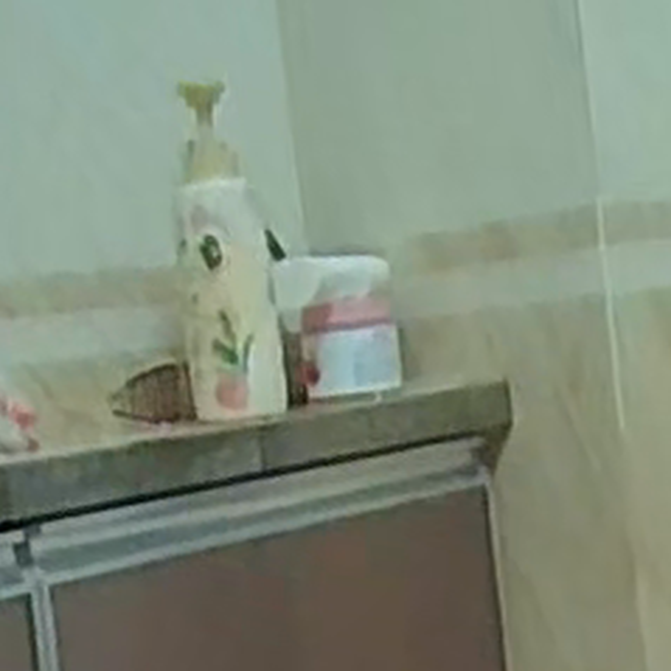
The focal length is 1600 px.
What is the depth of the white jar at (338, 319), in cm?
113.3
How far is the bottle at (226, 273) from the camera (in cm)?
104.2
